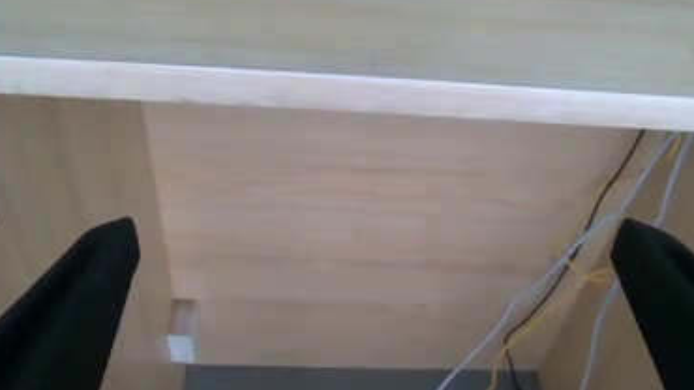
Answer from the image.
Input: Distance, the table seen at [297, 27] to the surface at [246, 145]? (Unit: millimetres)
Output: 596 mm
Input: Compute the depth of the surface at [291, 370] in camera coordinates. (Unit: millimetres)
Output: I'd estimate 1271 mm.
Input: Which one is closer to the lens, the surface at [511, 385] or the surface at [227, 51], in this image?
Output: The surface at [227, 51] is nearer.
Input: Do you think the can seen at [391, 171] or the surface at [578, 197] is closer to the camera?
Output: I can't spot any can.
